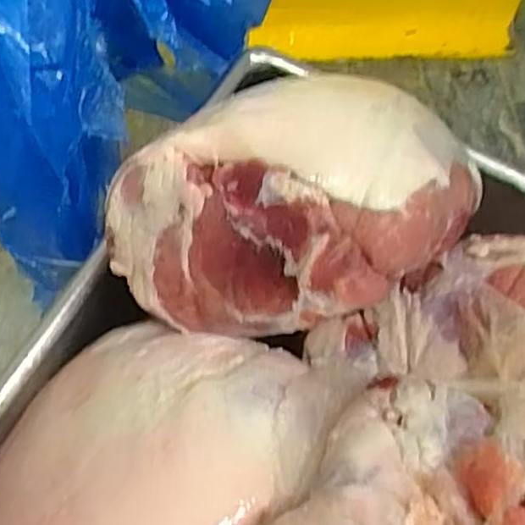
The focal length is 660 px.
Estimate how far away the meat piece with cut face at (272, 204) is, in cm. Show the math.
Endpoints: (115, 275), (447, 127)
Physical span ≈ 28.3 cm
Apparent span = sqrt((447 - 115)^2 + (275 - 127)^2) = 363 px
Distance from the camera = focal length * physical span / apparent span = 660 * 28.3 / 363 = 51.5 cm
